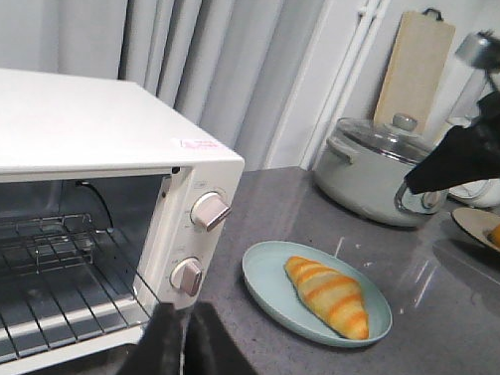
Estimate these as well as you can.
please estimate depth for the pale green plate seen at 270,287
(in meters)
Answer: Relative to the camera, the pale green plate seen at 270,287 sits at a depth of 0.609m.
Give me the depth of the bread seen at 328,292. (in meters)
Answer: In this image, the depth of the bread seen at 328,292 is roughly 0.594m.
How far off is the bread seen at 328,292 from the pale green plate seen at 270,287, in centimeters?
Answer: Taking depth into account, the pale green plate seen at 270,287 and the bread seen at 328,292 are 6.9cm apart.
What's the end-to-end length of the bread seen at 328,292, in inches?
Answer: The longest side of the bread seen at 328,292 is approximately 5.2in.
